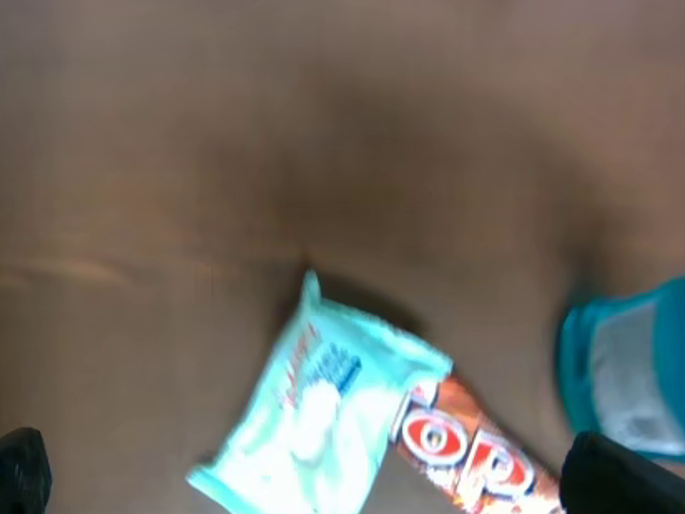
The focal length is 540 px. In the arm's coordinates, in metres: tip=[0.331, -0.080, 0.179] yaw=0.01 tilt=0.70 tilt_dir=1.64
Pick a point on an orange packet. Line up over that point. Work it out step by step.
Orange packet: pixel (448, 438)
Where the gripper would land: (315, 424)
Error right in the image ≈ 0.064 m
Error up in the image ≈ -0.007 m
Image right, in the arm's axes = (cos(yaw), sin(yaw)) = (cos(0.01), sin(0.01)) = (1.000, 0.010)
Image up, in the arm's axes = (-sin(yaw), cos(yaw)) = (-0.010, 1.000)
Move = error right × image right + error up × image up = 0.064 × (1.000, 0.010) + (-0.007) × (-0.010, 1.000) = (0.064, -0.006) m
New position = tip + move = (0.331, -0.080) + (0.064, -0.006) = (0.395, -0.086) m
Distance to move = √(0.064² + (-0.006)²) = 0.064 m
Already lined up (within 0.02 m)? 0.064 ≥ 0.02, so no
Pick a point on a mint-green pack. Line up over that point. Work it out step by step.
Mint-green pack: pixel (288, 476)
Where the gripper would land: (315, 424)
Error right in the image ≈ -0.013 m
Error up in the image ≈ -0.025 m
Image right, in the arm's axes = (cos(yaw), sin(yaw)) = (cos(0.01), sin(0.01)) = (1.000, 0.010)
Image up, in the arm's axes = (-sin(yaw), cos(yaw)) = (-0.010, 1.000)
Move = error right × image right + error up × image up = -0.013 × (1.000, 0.010) + (-0.025) × (-0.010, 1.000) = (-0.013, -0.025) m
New position = tip + move = (0.331, -0.080) + (-0.013, -0.025) = (0.318, -0.105) m
Distance to move = √((-0.013)² + (-0.025)²) = 0.028 m
Already lined up (within 0.02 m)? 0.028 ≥ 0.02, so no
